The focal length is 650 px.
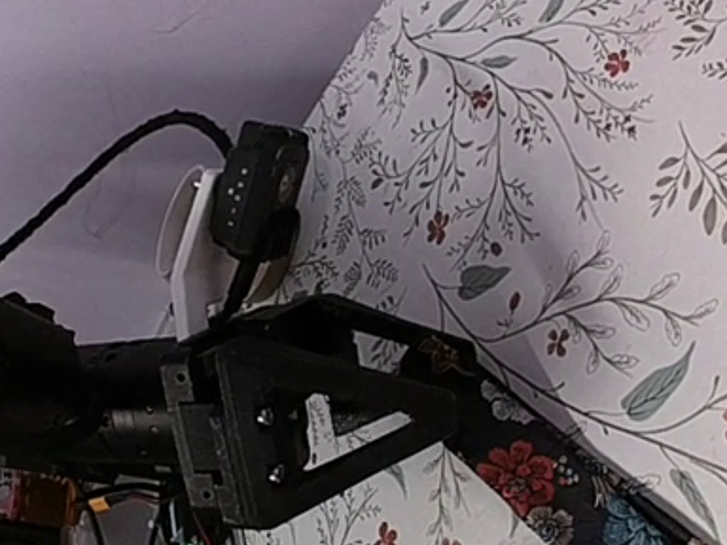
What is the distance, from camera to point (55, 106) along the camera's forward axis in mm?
533

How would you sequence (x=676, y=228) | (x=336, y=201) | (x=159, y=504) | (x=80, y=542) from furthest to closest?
(x=80, y=542)
(x=159, y=504)
(x=336, y=201)
(x=676, y=228)

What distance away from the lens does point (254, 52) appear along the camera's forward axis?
552mm

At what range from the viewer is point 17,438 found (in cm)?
22.6

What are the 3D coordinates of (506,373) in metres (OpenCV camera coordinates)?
(0.061, 0.043, 0.268)

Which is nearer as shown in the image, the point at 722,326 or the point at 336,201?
the point at 722,326

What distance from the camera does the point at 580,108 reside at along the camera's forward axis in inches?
10.81

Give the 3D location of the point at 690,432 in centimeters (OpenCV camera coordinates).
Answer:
(10.7, 5.3, 18.9)

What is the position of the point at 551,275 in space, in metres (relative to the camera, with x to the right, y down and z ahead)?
(0.079, 0.001, 0.262)

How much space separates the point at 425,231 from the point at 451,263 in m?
0.034

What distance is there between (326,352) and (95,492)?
281mm

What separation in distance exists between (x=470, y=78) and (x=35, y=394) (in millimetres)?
277

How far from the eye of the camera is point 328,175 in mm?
467

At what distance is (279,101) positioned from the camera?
586 millimetres

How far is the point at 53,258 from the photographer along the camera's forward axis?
2.056 ft

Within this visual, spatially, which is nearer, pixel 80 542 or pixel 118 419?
pixel 118 419

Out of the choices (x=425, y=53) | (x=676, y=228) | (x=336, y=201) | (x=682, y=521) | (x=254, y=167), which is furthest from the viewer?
(x=336, y=201)

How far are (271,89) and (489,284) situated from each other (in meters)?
0.364

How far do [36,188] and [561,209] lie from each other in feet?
1.676

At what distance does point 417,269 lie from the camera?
343mm

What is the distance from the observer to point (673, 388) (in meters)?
0.199

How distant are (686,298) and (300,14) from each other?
0.443 metres

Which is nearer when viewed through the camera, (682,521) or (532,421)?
(682,521)
